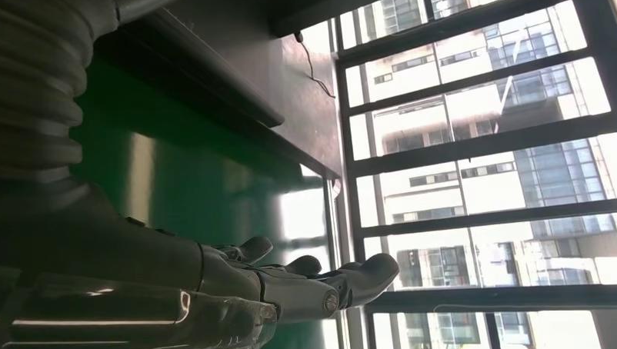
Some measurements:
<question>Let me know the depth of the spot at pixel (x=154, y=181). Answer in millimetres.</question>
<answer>Approx. 344 mm.</answer>
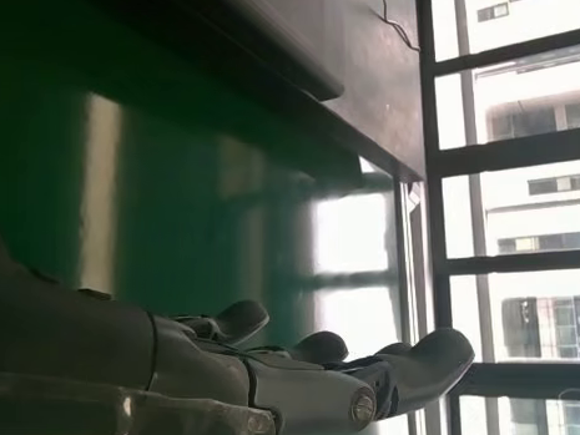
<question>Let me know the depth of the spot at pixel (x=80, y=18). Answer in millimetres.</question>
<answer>Approx. 337 mm.</answer>
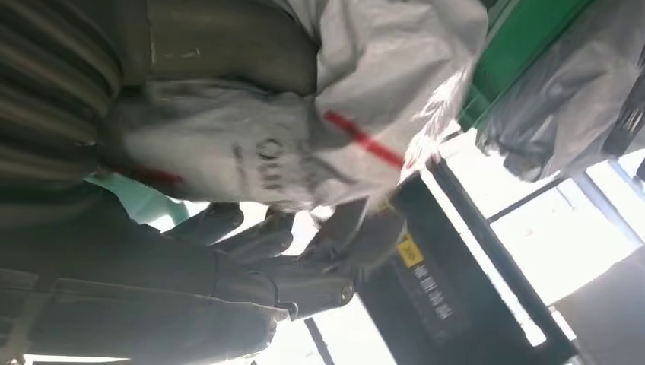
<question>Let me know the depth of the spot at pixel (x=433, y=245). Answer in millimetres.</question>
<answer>Approx. 366 mm.</answer>
